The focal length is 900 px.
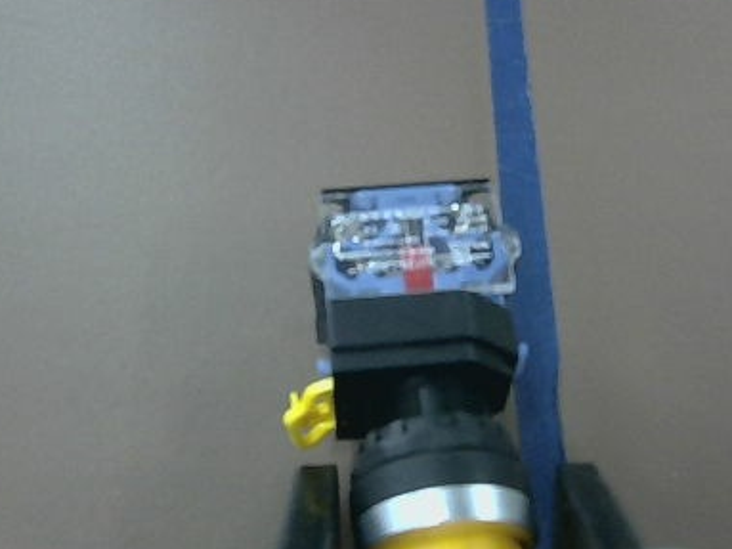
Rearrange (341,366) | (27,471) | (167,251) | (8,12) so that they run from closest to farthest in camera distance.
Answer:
(341,366) < (27,471) < (167,251) < (8,12)

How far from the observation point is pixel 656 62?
26.7cm

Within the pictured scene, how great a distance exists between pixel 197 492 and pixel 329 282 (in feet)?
0.23

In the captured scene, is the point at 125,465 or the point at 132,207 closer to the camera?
the point at 125,465

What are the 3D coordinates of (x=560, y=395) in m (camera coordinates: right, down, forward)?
(0.047, 0.029, 0.212)

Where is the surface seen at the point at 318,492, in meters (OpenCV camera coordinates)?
(-0.008, 0.035, 0.144)

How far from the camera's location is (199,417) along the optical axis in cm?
20.9

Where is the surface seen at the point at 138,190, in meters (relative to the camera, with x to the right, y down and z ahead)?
(-0.061, -0.022, 0.241)

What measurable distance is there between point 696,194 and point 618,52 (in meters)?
0.05

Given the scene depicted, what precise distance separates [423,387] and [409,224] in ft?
0.11

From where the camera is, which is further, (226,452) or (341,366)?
(226,452)

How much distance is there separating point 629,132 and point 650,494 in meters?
0.10

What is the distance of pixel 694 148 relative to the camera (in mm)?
251

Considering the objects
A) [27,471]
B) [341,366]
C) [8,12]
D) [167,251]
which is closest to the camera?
[341,366]

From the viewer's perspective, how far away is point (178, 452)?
20.5 cm

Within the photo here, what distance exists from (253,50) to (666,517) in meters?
0.17

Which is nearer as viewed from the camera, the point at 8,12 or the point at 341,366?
the point at 341,366

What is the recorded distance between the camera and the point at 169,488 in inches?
7.89

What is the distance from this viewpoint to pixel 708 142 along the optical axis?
0.25 metres

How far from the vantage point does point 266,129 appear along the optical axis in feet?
0.83

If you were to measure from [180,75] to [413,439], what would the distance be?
0.523 feet

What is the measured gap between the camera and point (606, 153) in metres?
0.25

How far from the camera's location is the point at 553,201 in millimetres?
241
